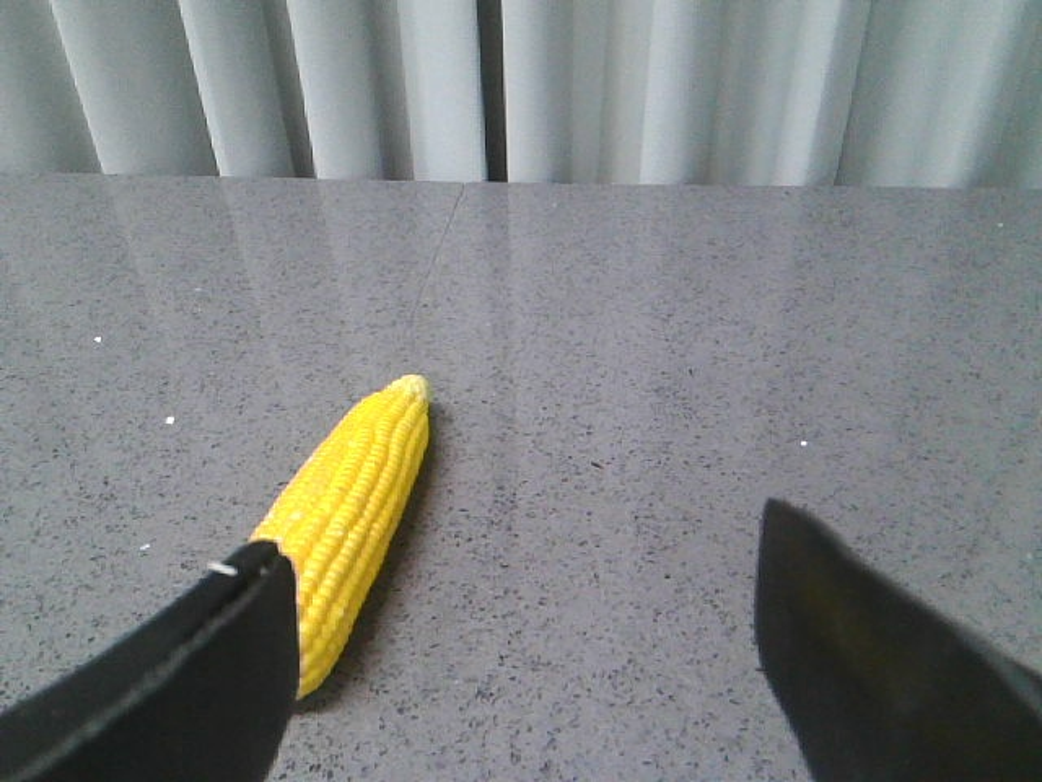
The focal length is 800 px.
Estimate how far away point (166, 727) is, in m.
0.078
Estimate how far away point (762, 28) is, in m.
0.632
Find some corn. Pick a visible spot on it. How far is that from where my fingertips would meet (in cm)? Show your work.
Where the fingertips would meet: pixel (536, 592), depth ≈ 11.7 cm
Corn: pixel (334, 517), depth ≈ 31.4 cm
Forward = object depth − fingertip depth = 31.4 − 11.7 = 19.7 cm
Right of the fingertips ≈ -7.4 cm
Down from the fingertips ≈ 2.5 cm
Straight-line distance = √(forward² + right² + down²) = √(19.7² + (-7.4)² + 2.5²) = 21.2 cm
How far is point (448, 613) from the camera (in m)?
0.329
